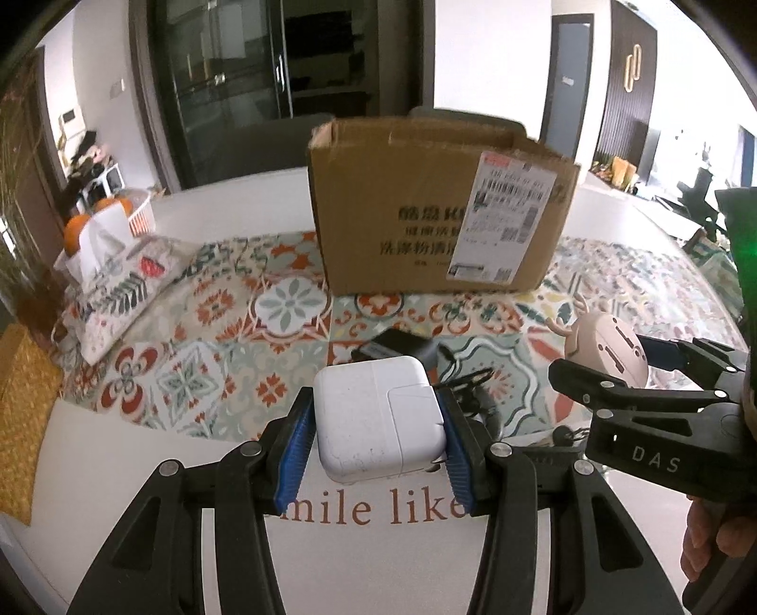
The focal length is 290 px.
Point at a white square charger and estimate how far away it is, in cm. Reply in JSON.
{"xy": [379, 419], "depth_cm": 9.7}
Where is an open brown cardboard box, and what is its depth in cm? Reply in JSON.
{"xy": [435, 213], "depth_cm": 22.4}
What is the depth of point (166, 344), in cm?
26.2
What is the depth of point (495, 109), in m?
1.086
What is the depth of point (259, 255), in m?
0.358
